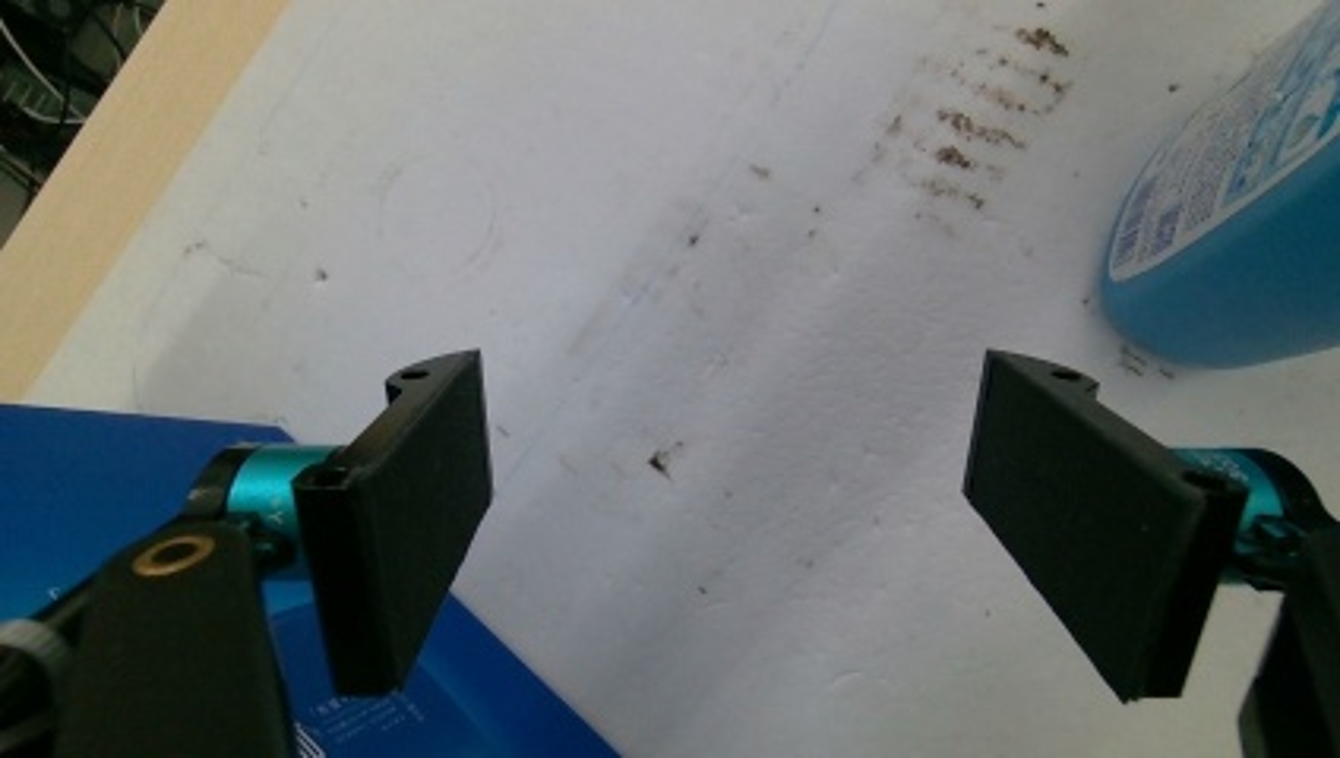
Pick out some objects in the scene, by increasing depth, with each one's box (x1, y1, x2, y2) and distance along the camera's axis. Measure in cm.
blue plastic bottle: [1100, 3, 1340, 366]; 13.8 cm
blue box: [0, 404, 616, 758]; 17.1 cm

